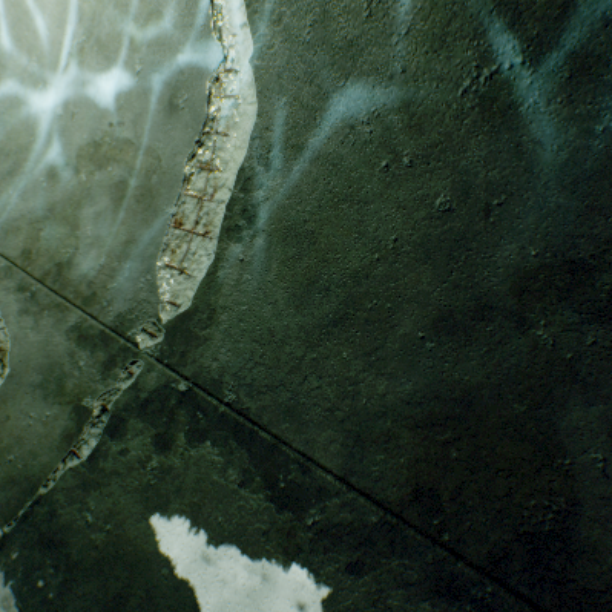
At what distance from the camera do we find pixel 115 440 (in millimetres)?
2104

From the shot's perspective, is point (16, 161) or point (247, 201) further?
point (16, 161)

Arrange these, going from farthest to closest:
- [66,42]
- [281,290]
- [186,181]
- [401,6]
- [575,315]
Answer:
[66,42], [186,181], [281,290], [401,6], [575,315]

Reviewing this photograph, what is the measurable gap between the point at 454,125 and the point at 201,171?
1245 millimetres

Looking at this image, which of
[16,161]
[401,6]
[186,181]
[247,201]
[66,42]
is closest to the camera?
[401,6]

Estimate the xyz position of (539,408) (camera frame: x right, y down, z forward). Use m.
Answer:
(0.64, 0.28, 1.33)

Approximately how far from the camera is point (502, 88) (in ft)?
4.54

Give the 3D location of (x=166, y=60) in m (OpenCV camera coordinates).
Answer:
(-0.68, -1.21, 2.37)

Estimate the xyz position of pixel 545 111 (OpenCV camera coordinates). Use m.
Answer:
(0.67, -0.55, 1.32)

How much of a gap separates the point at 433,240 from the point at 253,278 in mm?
787

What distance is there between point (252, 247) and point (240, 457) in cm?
83

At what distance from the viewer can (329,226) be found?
183 centimetres

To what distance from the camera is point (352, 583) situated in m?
1.45

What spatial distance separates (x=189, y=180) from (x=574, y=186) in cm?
168

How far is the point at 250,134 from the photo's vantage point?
2.08m

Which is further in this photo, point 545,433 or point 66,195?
point 66,195

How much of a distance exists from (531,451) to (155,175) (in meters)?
2.09

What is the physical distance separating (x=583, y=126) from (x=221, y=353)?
4.88 ft

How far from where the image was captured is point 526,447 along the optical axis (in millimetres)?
1336

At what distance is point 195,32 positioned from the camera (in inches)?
86.4

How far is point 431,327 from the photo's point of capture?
5.08 ft

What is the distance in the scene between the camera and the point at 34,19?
9.57 ft

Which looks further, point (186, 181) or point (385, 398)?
point (186, 181)
